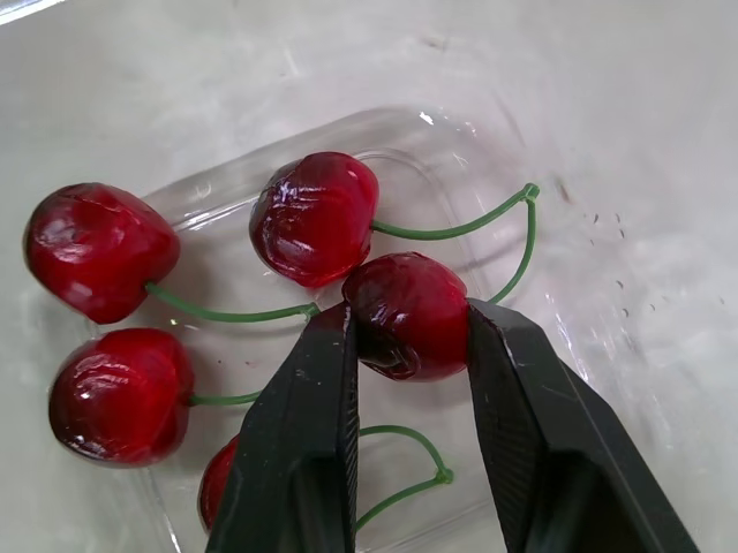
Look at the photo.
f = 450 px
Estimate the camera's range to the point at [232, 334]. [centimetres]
The point at [232, 334] sits about 11.9 centimetres away.

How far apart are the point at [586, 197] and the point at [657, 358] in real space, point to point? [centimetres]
Estimated: 4.7 centimetres.

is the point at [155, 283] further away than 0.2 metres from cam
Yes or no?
No

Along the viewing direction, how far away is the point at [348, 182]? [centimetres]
Depth: 9.8 centimetres.

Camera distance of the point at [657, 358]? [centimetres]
I'd estimate 11.8 centimetres.

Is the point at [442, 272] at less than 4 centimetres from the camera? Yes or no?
No

